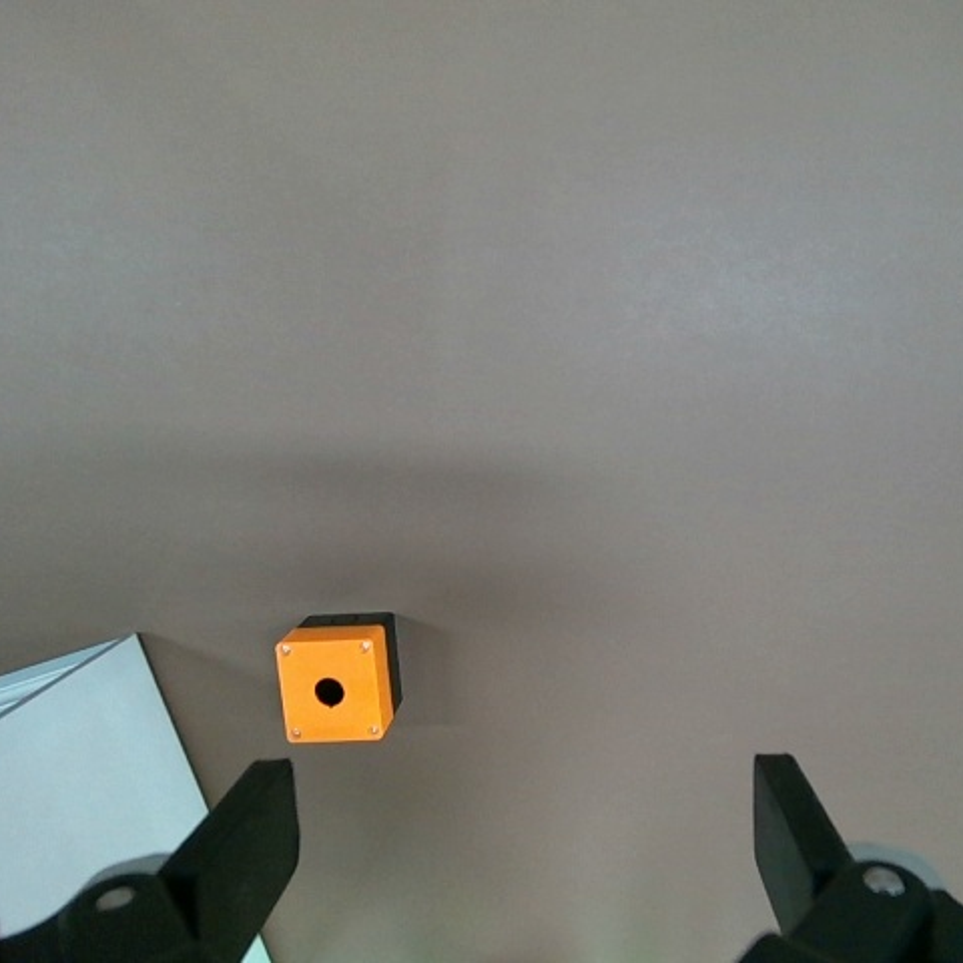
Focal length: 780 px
gripper advance to level with the orange cube at (336, 683) ... 397 millimetres
lateral gap to the orange cube at (336, 683) ... left: 163 millimetres
